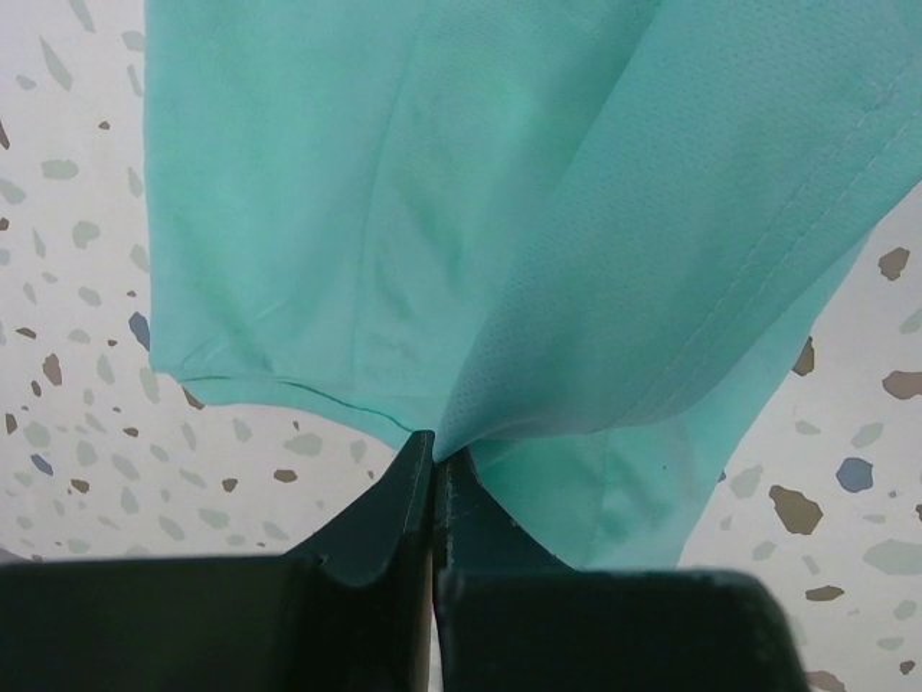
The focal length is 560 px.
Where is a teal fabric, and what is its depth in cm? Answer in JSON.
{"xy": [414, 154], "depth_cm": 19.2}
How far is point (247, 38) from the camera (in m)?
0.19
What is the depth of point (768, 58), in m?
0.14
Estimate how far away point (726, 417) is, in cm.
20.2
